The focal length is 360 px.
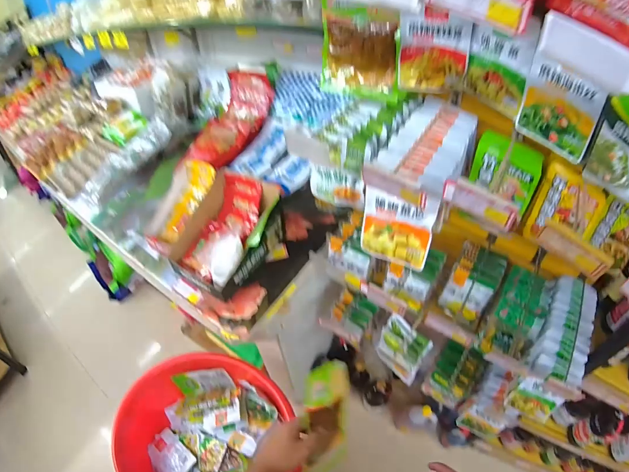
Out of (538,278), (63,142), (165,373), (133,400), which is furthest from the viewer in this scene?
(63,142)

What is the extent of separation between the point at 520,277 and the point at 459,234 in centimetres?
18.1

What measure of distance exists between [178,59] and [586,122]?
1.628m

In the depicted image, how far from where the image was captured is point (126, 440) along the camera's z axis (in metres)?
0.713

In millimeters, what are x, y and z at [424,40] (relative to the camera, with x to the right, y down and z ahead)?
(166, -293, 461)

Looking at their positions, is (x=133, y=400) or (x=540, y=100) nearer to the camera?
(x=540, y=100)

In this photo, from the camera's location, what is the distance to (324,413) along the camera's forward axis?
0.558 m

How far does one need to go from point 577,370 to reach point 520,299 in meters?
0.205

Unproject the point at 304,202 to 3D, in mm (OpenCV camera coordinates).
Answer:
(-29, -94, 1013)

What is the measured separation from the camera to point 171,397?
3.016 feet

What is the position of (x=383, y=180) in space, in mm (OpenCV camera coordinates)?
(91, -73, 462)

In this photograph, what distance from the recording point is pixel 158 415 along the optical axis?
86.2cm

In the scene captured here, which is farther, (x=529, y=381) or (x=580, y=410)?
(x=580, y=410)

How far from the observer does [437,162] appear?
51.8 cm

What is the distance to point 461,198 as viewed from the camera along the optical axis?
0.405 m

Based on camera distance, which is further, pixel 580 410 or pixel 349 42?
pixel 580 410

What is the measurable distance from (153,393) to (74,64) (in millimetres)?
2422

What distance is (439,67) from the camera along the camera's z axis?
0.487 metres

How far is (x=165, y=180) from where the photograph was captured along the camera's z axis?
41.82 inches

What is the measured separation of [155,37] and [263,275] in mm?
1414

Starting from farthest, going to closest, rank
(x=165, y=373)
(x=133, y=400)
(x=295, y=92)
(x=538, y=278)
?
(x=295, y=92) → (x=165, y=373) → (x=133, y=400) → (x=538, y=278)

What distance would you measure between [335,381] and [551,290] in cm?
51.2

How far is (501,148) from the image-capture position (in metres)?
0.517
